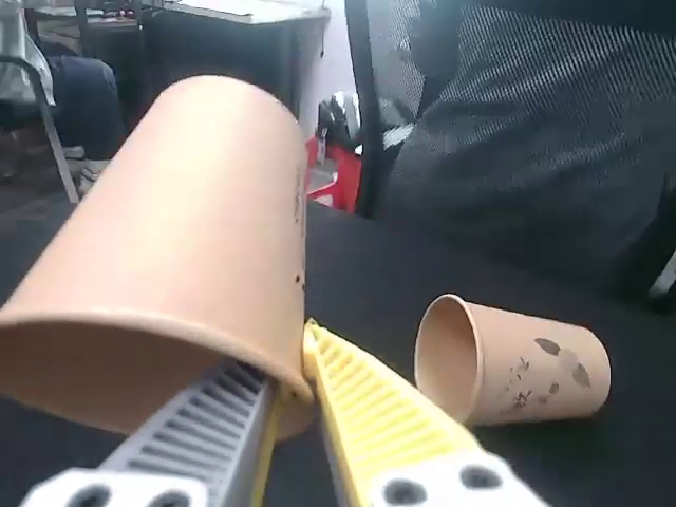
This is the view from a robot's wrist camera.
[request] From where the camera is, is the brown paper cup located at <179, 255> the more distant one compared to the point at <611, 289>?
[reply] no
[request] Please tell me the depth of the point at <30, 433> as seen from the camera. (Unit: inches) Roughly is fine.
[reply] The point at <30, 433> appears at a camera distance of 10 in.
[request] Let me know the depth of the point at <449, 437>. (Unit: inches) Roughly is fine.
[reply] The camera sees the point at <449, 437> at a depth of 3 in.
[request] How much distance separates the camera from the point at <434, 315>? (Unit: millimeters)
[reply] The point at <434, 315> sits 295 mm from the camera.
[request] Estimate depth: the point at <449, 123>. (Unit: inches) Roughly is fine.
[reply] The camera sees the point at <449, 123> at a depth of 23 in.
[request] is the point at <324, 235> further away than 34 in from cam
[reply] no
